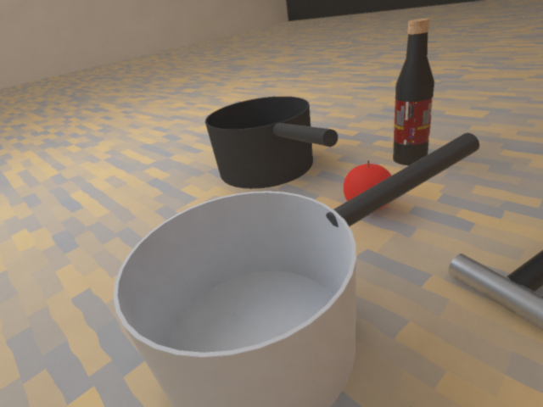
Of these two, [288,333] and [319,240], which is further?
[319,240]

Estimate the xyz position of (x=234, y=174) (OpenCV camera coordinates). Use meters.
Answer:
(-0.068, -0.054, 0.624)

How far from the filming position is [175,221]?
1.157ft

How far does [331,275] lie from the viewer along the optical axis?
0.362 metres

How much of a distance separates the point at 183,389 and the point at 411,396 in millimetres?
182

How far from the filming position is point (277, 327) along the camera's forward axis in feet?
1.145

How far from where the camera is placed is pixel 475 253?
40.2 cm

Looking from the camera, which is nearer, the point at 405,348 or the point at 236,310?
the point at 405,348

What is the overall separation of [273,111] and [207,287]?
45.5cm

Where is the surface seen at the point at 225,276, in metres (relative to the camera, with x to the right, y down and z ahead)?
(-0.057, 0.090, 0.417)

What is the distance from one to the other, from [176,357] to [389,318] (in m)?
0.224

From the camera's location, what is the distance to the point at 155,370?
243 mm

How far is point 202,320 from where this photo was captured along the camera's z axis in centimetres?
37.1

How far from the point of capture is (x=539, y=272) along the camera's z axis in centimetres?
33.5

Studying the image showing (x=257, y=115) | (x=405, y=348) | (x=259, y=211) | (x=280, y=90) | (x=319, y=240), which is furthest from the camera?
(x=280, y=90)

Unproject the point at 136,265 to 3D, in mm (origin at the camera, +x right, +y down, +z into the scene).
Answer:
(-124, 57, 311)

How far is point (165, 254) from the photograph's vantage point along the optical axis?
35.1 centimetres

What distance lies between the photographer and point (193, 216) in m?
0.366

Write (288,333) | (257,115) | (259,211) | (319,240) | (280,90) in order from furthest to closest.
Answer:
(280,90) → (257,115) → (259,211) → (319,240) → (288,333)

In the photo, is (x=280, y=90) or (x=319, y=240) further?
(x=280, y=90)

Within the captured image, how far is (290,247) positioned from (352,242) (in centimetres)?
12.8

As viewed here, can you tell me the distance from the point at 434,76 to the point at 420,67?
0.670 m

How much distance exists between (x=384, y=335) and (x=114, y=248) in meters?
0.410
